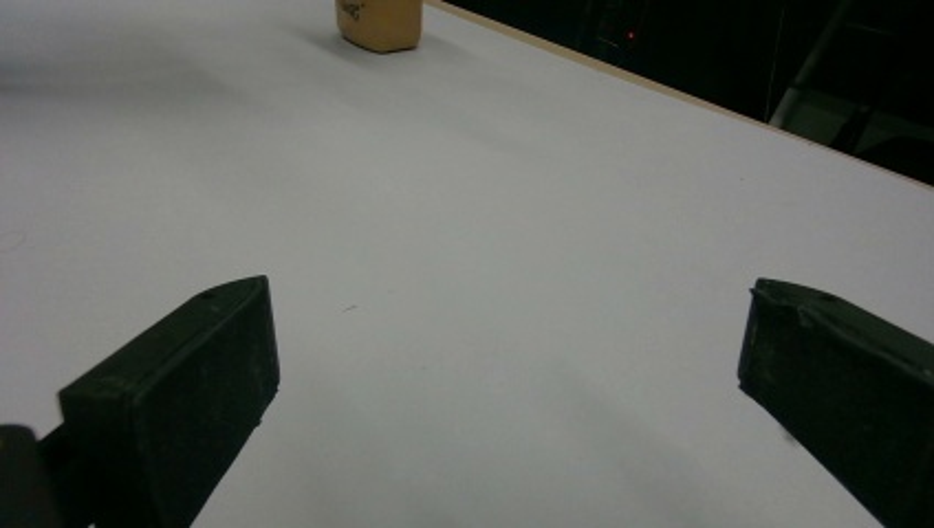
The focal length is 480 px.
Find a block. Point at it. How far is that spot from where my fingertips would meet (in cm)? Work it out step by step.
Where the fingertips would meet: at (503, 300), depth ≈ 11.2 cm
Block: at (379, 23), depth ≈ 42.0 cm
Forward = object depth - fingertip depth = 42.0 - 11.2 = 30.8 cm
Right of the fingertips ≈ -8.4 cm
Down from the fingertips ≈ -22.2 cm
Total distance = sqrt(forward^2 + right^2 + down^2) = sqrt(30.8^2 + (-8.4)^2 + (-22.2)^2) = 38.9 cm
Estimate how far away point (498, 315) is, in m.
0.20
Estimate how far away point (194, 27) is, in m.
0.43
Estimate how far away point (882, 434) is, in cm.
6.8
